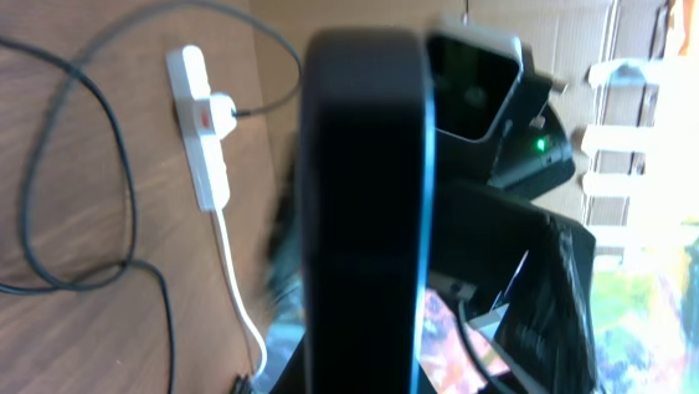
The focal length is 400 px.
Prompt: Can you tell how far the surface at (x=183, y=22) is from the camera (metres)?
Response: About 0.523 m.

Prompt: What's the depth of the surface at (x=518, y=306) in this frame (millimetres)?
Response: About 179 mm.

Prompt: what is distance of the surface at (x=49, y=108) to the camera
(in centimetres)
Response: About 30.2 cm.

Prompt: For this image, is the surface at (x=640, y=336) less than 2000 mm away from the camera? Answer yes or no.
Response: Yes.

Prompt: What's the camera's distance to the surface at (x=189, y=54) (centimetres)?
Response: About 48.6 cm.

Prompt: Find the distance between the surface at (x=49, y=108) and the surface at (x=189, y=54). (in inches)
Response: About 8.5 in.

